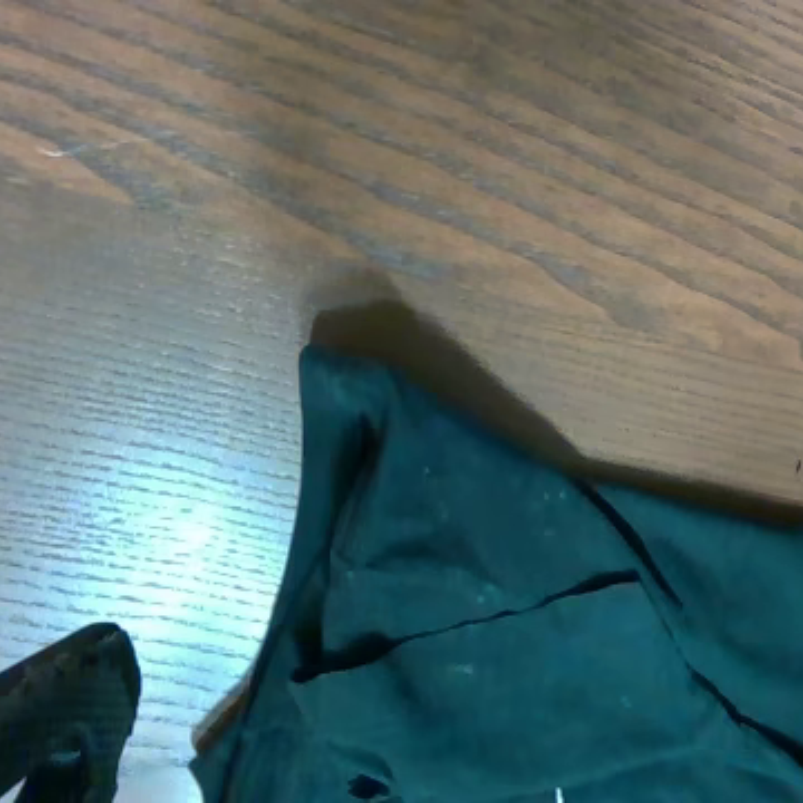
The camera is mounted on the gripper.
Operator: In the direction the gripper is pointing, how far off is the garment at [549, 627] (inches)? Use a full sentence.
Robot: Counting only the direction the gripper points, the garment at [549, 627] is ahead of the jaw tips by 4.7 in.
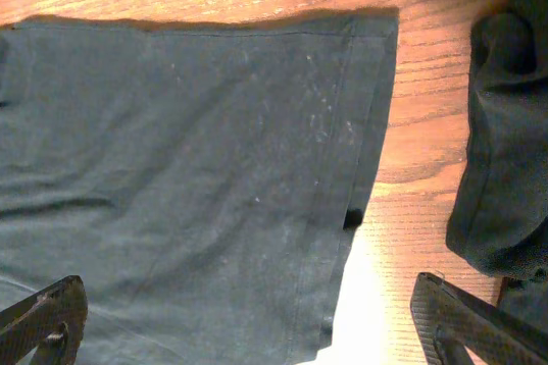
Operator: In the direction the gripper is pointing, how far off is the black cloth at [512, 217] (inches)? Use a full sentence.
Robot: Counting only the direction the gripper points, the black cloth at [512, 217] is ahead of the jaw tips by 3.6 in.
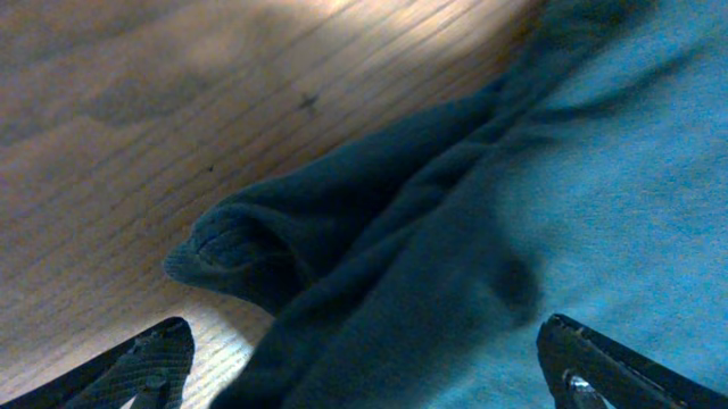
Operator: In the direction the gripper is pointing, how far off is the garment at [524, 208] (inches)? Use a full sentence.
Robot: Counting only the direction the gripper points, the garment at [524, 208] is ahead of the jaw tips by 0.3 in.
